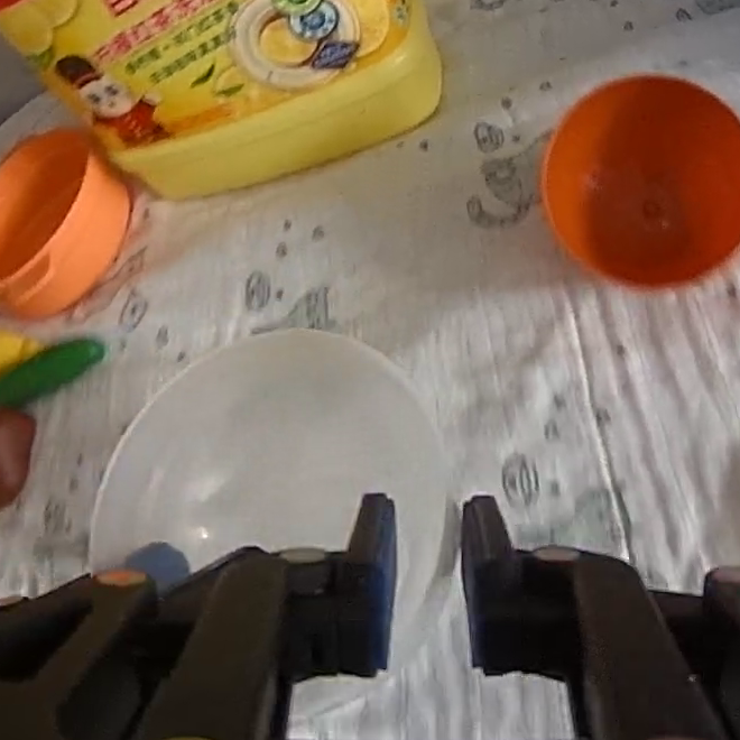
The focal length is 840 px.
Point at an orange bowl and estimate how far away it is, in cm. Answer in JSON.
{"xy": [654, 173], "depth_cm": 25.4}
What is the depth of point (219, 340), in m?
0.314
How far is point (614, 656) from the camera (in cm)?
7.3
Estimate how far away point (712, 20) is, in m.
0.291
